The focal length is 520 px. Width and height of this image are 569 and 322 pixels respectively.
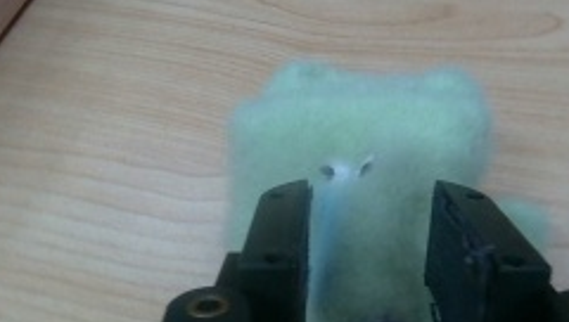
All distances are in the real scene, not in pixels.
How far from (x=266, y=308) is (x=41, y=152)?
16.8 centimetres

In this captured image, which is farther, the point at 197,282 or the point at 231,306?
the point at 197,282

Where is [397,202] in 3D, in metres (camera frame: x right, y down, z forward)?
(0.022, 0.008, 0.098)

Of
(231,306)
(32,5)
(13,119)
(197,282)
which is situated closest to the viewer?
(231,306)

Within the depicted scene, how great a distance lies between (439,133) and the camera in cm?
9.8

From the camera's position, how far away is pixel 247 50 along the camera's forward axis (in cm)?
22.1

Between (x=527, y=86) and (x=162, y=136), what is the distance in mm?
138

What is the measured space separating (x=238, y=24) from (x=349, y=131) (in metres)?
0.144

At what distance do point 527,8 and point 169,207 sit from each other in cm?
16.0

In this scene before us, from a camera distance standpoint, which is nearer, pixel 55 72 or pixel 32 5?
pixel 55 72

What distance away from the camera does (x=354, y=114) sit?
0.102 meters

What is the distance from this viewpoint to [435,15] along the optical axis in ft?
0.699

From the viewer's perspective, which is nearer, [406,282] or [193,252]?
[406,282]

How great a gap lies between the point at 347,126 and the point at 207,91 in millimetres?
120

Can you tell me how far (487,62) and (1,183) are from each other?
0.629 feet

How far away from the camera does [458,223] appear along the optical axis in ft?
0.273

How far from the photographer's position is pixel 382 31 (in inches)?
8.38

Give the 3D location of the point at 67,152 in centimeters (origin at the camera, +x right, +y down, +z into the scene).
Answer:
(-8.4, -0.3, 20.8)

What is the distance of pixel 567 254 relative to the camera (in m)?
0.147

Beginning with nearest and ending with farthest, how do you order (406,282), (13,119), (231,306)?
(231,306) < (406,282) < (13,119)

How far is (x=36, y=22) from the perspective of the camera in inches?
10.17

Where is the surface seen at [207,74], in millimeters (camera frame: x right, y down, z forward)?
(-31, -35, 218)

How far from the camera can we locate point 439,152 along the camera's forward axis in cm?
9.7
